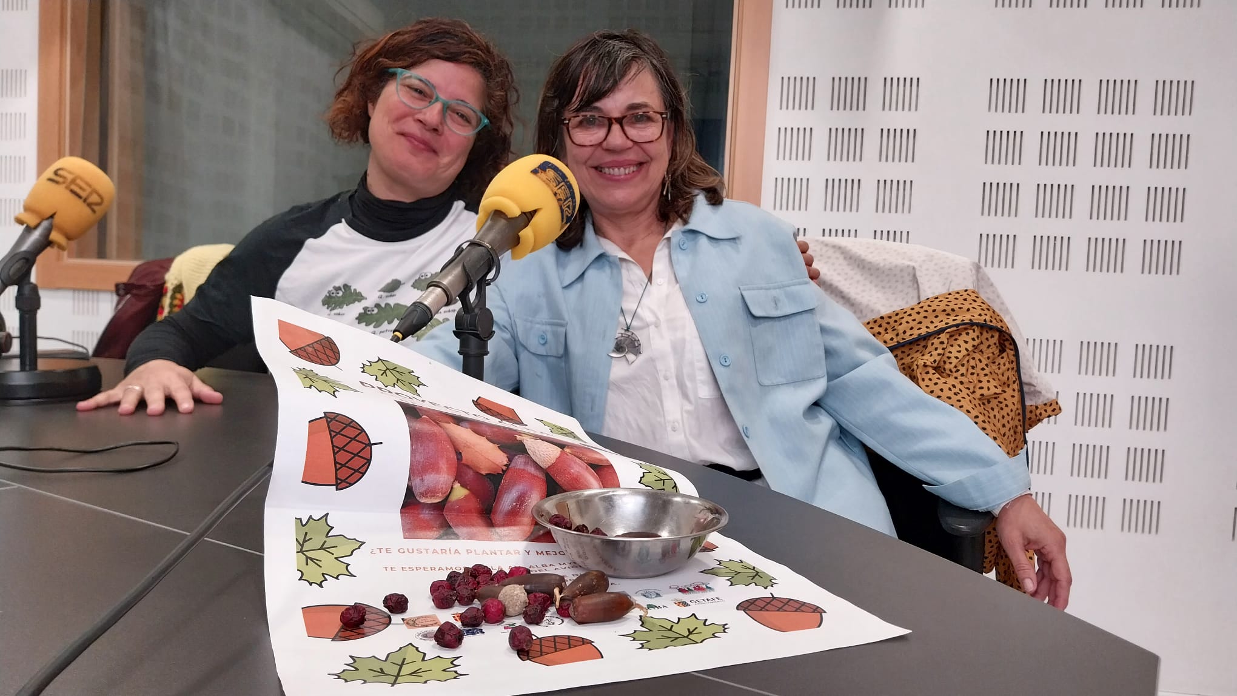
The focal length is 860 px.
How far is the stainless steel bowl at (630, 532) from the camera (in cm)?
70.7
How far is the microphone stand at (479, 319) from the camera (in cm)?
99.2
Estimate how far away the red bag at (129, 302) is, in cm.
268.9
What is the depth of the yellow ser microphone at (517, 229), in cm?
100.2
